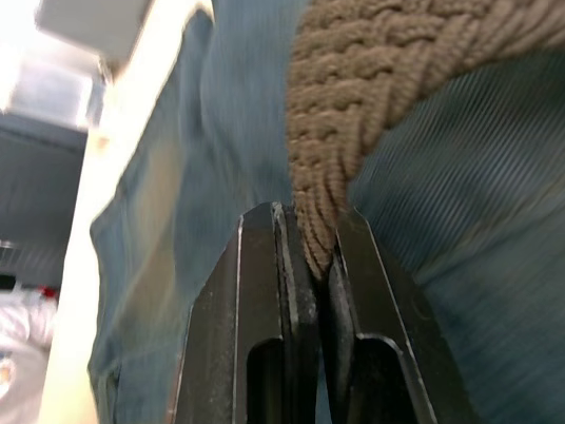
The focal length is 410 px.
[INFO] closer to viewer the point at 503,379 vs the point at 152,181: The point at 503,379.
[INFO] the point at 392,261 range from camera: 0.069 m.
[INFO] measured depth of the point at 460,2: 0.055 m.
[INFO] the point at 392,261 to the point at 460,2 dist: 0.040 m.
